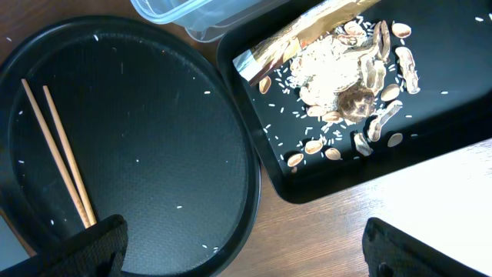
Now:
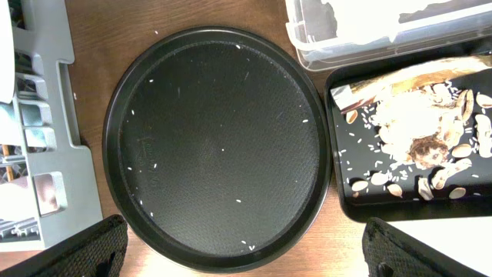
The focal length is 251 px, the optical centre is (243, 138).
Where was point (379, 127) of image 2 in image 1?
[298, 89]
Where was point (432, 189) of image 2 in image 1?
[369, 143]
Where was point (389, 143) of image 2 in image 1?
[313, 105]
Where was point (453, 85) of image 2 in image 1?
[365, 20]
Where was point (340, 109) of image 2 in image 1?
[248, 81]
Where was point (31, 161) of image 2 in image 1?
out of view
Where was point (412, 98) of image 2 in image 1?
[325, 47]
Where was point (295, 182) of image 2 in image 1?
[228, 175]
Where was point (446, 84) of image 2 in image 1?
[357, 20]
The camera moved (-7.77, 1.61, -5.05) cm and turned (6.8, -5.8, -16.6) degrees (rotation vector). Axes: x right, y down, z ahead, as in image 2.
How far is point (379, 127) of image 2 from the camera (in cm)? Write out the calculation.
Match in image 1: (298, 89)
Lens distortion: small
With the camera's turn undone = (298, 89) rotated by (-6.8, 5.8, 16.6) degrees = (332, 140)
Disparity in x = 332 - 379 = -47 px
Pixels from centre = 332 - 243 = 89 px
Depth = (focal length · move right - pixels from centre · move ahead) / disparity = (251 · (-7.77) - 89 · (-5.05)) / (-47) = (-1950.27 - (-449.45)) / (-47) = -1500.82 / (-47) = 31.9 cm
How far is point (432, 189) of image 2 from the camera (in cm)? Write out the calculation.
Match in image 1: (369, 143)
Lens distortion: small
With the camera's turn undone = (369, 143) rotated by (-6.8, 5.8, 16.6) degrees = (393, 216)
Disparity in x = 393 - 432 = -39 px
Pixels from centre = 393 - 243 = 150 px
Depth = (focal length · move right - pixels from centre · move ahead) / disparity = (251 · (-7.77) - 150 · (-5.05)) / (-39) = (-1950.27 - (-757.5)) / (-39) = -1192.77 / (-39) = 30.6 cm
